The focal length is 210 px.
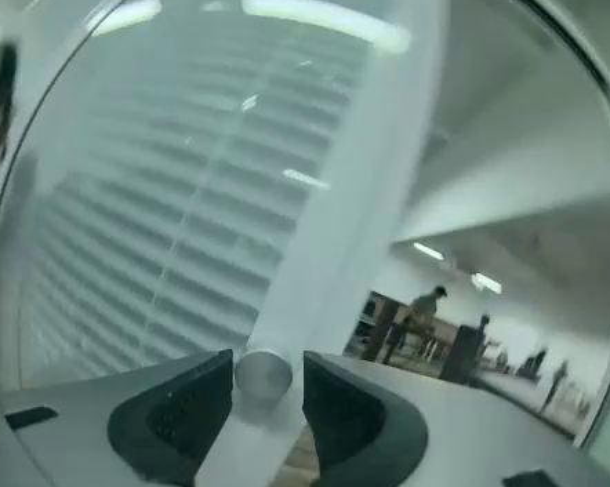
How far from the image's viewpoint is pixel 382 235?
0.420 ft

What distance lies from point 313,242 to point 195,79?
6.43 inches

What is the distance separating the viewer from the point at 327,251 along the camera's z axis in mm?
122

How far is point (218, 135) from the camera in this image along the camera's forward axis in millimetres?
129

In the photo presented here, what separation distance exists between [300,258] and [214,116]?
0.119 metres

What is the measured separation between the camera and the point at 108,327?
0.108 m

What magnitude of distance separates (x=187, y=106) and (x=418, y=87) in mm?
194

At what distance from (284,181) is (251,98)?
0.069m

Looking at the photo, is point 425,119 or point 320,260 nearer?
point 320,260

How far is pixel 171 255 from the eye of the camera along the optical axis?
119mm

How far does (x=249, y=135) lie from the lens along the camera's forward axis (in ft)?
0.431

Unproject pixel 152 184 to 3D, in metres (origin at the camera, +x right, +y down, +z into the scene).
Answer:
(-0.106, -0.044, 0.121)

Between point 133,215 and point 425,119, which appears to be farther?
point 425,119

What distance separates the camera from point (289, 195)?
0.141 m

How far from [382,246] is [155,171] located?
162mm

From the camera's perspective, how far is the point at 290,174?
0.144 meters

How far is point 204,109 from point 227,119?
21 millimetres

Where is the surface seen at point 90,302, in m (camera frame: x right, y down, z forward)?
(-0.167, 0.046, 0.108)

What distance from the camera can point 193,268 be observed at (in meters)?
0.120

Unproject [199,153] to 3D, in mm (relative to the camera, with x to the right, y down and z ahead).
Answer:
(-71, -63, 126)

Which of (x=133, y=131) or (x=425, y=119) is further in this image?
(x=425, y=119)
